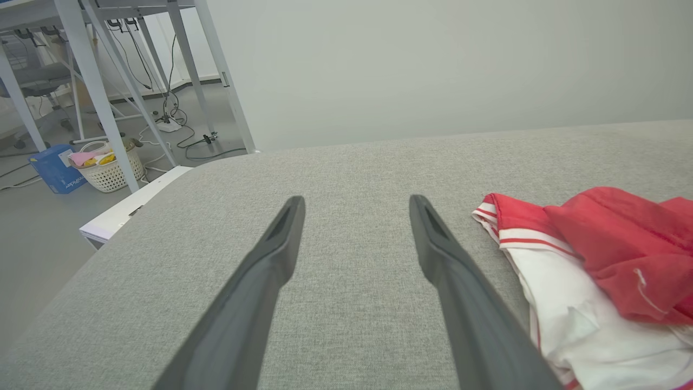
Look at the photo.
Measured from the camera, the closer of the surface at [601, 377] and the surface at [197, 238] is the surface at [601, 377].
The segment joining the surface at [543, 199] and the surface at [400, 79] has a length of 426mm.
Looking through the camera, the surface at [182, 151] is about 1492mm away.
From the lens, the surface at [543, 199] is about 264mm away.
Of the surface at [400, 79] and the surface at [310, 305], the one with the larger depth is the surface at [400, 79].
